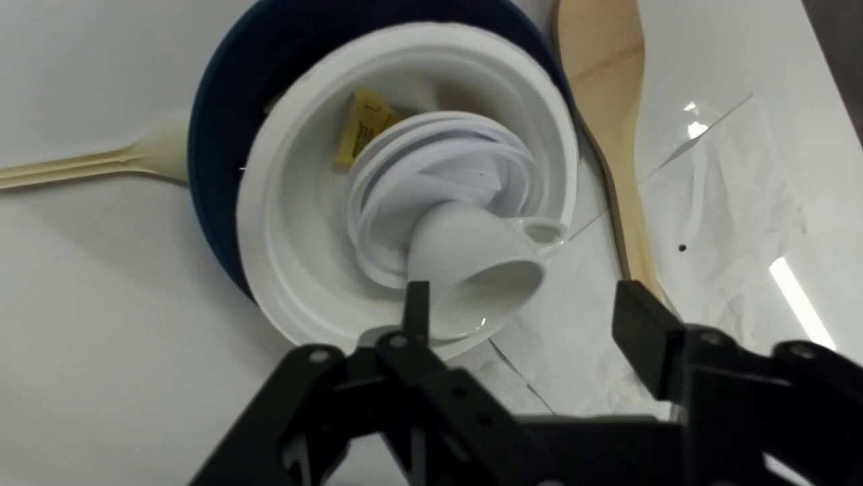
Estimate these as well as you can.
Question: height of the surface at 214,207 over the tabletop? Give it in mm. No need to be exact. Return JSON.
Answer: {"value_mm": 61}

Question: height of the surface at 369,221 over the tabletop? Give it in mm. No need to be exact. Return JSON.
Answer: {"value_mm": 73}

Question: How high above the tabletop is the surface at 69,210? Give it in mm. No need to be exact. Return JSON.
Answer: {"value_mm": 0}

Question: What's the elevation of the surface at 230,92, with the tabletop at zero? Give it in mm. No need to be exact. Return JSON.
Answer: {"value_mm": 53}

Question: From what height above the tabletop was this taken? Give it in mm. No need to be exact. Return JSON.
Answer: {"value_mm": 279}

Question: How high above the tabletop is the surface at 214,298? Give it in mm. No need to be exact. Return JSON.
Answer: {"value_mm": 0}

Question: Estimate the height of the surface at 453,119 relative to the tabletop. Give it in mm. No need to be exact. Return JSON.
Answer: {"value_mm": 73}

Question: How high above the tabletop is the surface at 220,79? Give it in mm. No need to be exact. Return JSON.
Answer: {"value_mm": 56}

